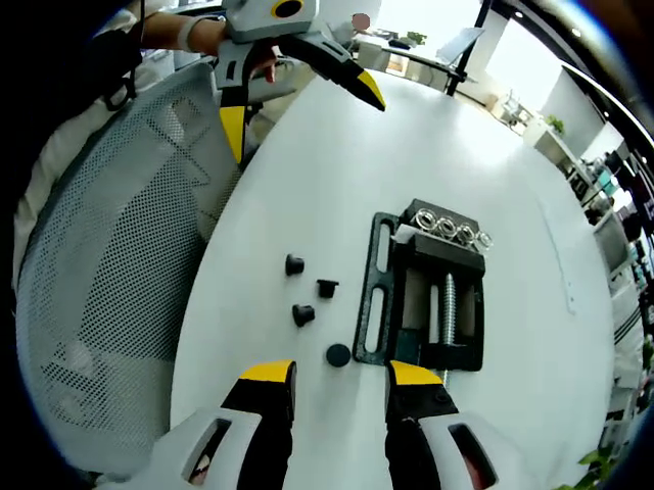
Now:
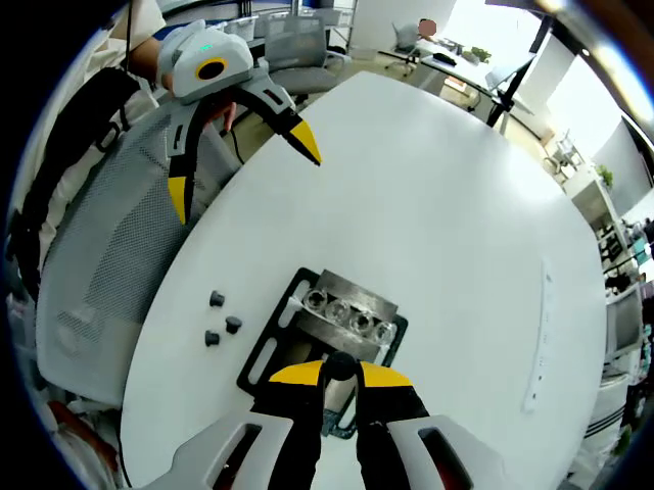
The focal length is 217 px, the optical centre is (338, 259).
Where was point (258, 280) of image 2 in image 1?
[335, 233]
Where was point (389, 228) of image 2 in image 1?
[427, 174]
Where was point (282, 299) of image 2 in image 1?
[372, 245]
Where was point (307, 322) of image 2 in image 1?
[424, 245]
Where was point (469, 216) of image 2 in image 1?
[474, 163]
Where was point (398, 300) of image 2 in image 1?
hidden
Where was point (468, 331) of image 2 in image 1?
[512, 247]
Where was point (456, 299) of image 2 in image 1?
[495, 224]
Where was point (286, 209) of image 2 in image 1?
[334, 167]
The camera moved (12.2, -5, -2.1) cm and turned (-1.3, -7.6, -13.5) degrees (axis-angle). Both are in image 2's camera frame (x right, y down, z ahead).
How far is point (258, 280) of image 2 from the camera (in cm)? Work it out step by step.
In image 1: (335, 233)
Lens distortion: small
With the camera's turn undone = (335, 233) rotated by (1.3, 7.6, 13.5) degrees = (371, 231)
Shift in x = 371 - 258 = 113 px
Pixels from centre = 371 - 338 = 33 px
Depth = (focal length * move right - pixels from centre * move ahead) / shift = (217 * 12.2 - 33 * (-2.1)) / 113 = (2647.4 - (-69.3)) / 113 = 2716.7 / 113 = 24.0 cm
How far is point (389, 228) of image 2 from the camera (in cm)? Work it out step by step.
In image 1: (427, 174)
Lens distortion: too large to triangulate
Estimated depth: about 27.5 cm
